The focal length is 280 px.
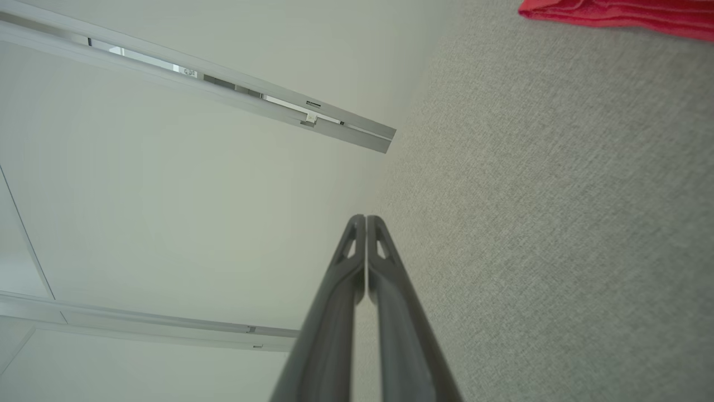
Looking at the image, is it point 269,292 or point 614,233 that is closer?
point 614,233

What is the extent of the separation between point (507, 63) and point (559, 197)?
129 mm

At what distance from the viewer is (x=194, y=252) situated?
91.9 cm

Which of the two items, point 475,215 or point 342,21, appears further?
point 342,21

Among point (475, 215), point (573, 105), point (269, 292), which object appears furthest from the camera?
point (269, 292)

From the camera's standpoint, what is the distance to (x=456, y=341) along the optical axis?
203mm

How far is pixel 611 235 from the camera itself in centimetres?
13.0

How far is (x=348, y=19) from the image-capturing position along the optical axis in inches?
23.19

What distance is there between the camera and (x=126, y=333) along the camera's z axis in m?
1.024

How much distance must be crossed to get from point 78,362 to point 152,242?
1.819 feet

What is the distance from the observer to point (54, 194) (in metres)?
0.758

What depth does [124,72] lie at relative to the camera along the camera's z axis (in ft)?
1.998

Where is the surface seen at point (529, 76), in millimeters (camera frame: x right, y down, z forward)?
(127, -90, 198)

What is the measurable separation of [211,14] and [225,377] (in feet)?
3.885

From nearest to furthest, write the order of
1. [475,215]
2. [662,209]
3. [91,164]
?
[662,209], [475,215], [91,164]

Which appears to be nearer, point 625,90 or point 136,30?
point 625,90

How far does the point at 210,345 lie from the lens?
1.073 m

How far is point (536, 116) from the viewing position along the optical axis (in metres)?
0.184

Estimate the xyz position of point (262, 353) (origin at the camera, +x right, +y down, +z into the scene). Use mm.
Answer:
(-386, 634, 1121)

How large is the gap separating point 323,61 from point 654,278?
2.169 ft

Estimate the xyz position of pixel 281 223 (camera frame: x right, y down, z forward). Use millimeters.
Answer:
(-240, 78, 886)

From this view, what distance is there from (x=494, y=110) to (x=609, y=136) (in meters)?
0.095

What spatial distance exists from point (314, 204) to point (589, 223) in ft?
2.486
